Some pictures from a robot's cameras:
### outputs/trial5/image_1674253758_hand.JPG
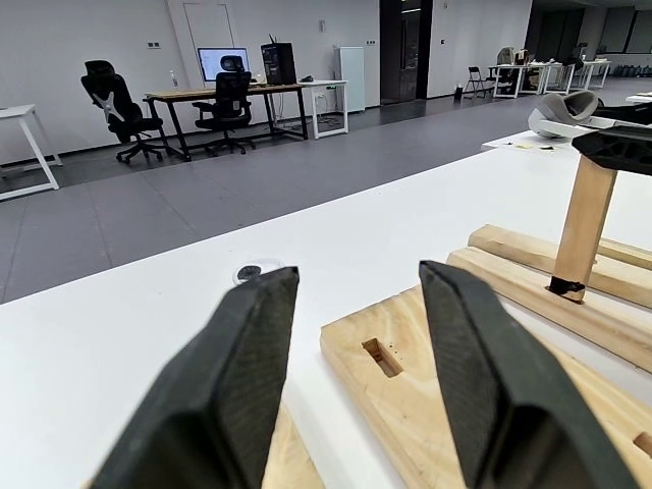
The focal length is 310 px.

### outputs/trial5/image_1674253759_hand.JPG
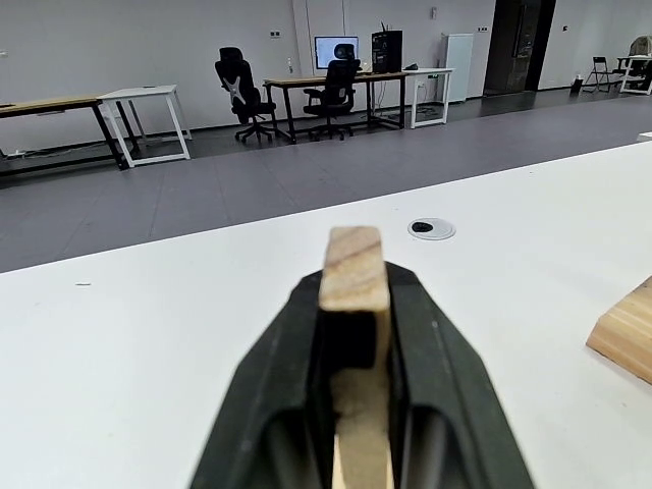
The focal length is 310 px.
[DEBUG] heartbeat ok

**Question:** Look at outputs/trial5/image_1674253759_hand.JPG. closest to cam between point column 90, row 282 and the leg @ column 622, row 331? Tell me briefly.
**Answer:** Going with the leg @ column 622, row 331.

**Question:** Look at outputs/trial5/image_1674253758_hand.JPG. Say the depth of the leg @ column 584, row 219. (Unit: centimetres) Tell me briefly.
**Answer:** Roughly 24.0 centimetres.

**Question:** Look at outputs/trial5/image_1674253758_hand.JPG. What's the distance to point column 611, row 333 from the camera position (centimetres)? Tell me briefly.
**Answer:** Its depth is about 23.6 centimetres.

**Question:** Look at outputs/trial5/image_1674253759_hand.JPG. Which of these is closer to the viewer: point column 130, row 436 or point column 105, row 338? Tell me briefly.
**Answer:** Point column 130, row 436, by the look of it.

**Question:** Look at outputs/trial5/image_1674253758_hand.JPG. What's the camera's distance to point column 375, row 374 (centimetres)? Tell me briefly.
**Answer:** Maybe 20.4 centimetres.

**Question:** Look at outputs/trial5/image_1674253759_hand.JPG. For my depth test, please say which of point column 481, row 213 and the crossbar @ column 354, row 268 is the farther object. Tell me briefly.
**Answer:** The farther one is point column 481, row 213.

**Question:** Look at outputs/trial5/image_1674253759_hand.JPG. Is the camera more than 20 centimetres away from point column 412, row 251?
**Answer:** yes

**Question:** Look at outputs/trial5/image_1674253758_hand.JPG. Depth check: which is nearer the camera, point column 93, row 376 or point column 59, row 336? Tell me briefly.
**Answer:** Point column 93, row 376 is nearer the lens.

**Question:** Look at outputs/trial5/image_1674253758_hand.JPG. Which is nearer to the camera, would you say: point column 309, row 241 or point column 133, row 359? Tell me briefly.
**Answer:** Point column 133, row 359 is closest.

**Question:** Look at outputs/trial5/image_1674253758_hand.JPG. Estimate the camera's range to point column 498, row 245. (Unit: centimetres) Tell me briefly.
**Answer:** 34.5 centimetres, roughly.

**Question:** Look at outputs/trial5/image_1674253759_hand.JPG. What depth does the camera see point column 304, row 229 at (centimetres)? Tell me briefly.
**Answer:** Roughly 39.8 centimetres.

